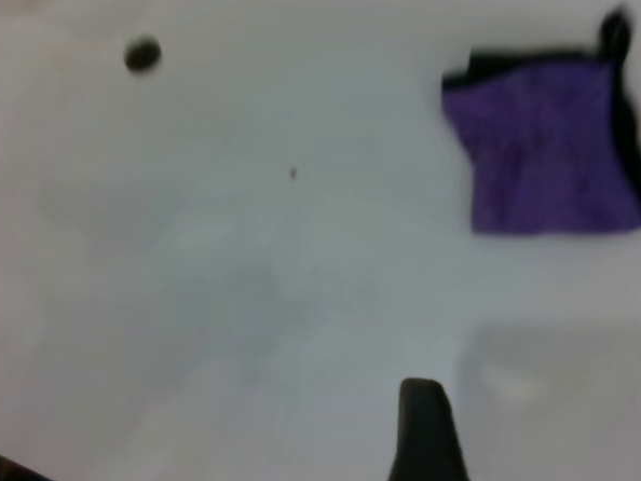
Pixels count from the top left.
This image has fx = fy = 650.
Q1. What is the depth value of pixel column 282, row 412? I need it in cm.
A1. Approximately 39.7 cm.

